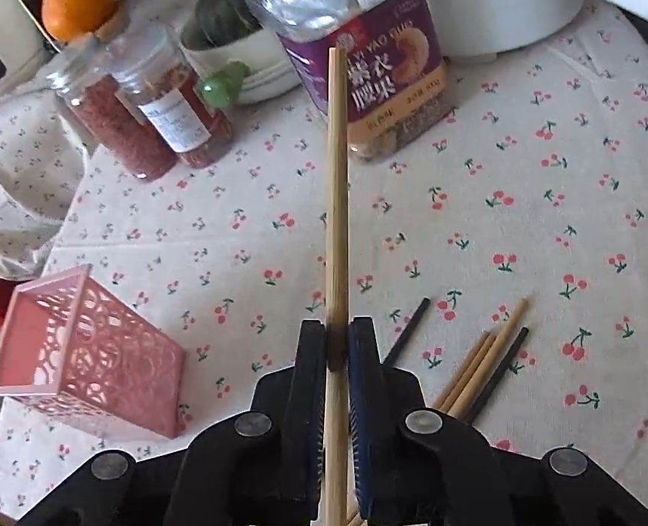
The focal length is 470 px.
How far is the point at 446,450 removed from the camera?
0.247ft

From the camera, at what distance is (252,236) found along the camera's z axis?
336 millimetres

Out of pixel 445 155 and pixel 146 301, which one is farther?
pixel 146 301

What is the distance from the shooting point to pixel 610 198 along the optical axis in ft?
0.789

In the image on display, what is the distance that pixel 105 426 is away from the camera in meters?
0.251

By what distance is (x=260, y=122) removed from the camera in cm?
40.4

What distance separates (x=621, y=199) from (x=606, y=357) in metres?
0.100

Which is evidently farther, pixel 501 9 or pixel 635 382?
pixel 501 9

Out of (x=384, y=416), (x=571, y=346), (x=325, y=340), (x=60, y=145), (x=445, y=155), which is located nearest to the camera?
(x=384, y=416)

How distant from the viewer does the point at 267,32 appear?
1.129 feet

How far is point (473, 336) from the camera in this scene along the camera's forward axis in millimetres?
237

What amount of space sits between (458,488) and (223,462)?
0.040 meters

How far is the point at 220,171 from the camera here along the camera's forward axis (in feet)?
1.277

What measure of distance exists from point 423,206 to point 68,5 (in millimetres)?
389

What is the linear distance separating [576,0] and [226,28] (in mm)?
306

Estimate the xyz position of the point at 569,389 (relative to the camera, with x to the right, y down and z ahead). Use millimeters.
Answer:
(119, 65, 201)

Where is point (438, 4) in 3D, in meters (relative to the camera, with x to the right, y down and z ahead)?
(0.082, -0.185, 0.290)

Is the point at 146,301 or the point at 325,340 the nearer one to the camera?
the point at 325,340

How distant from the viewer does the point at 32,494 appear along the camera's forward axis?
282 mm

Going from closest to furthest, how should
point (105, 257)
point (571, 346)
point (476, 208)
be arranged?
point (571, 346)
point (476, 208)
point (105, 257)

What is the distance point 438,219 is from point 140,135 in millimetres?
270

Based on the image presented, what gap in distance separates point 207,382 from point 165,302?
81mm

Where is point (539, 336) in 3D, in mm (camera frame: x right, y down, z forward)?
(111, 40, 222)
